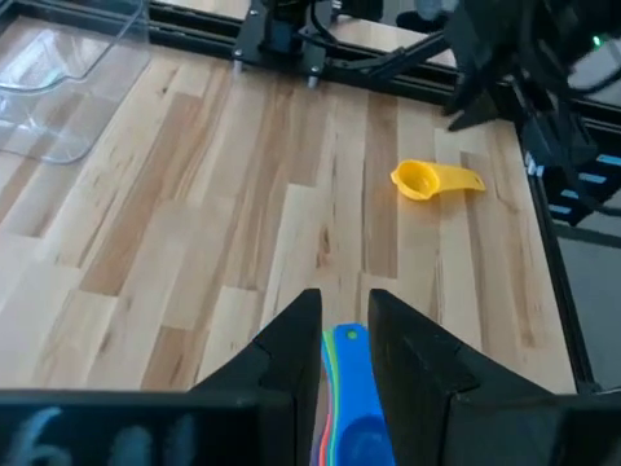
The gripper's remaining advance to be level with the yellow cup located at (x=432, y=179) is 16.0 in.
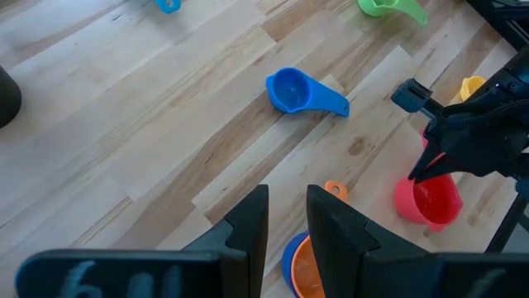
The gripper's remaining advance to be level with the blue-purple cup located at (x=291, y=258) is 5.6 in.
